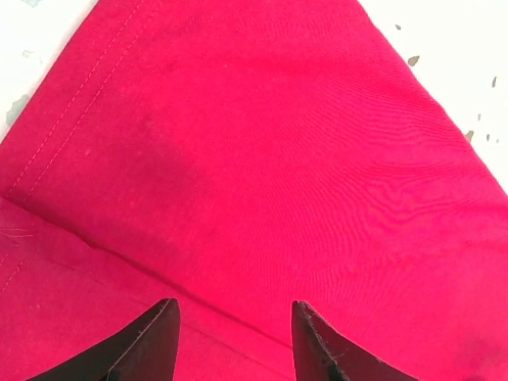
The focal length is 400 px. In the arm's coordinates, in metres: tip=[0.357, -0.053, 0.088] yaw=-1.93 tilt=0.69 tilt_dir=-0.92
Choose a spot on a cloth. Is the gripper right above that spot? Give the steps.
Cloth: pixel (236, 155)
Spot straight below the gripper: (181, 251)
Gap right in the picture ≈ 0.032 m
Gap up in the picture ≈ 0.051 m
Picture right, in the arm's axes = (cos(yaw), sin(yaw)) = (cos(-1.93), sin(-1.93)) = (-0.352, -0.936)
Picture up, in the arm's axes = (-sin(yaw), cos(yaw)) = (0.936, -0.352)
Move = gap right × picture right + gap up × picture up = 0.032 × (-0.352, -0.936) + 0.051 × (0.936, -0.352) = (0.036, -0.048) m
Goal = tip + move = (0.357, -0.053) + (0.036, -0.048) = (0.393, -0.101) m
Distance to move = √(0.036² + (-0.048)²) = 0.060 m
Lined up (within 0.02 m)? 0.060 ≥ 0.02, so no
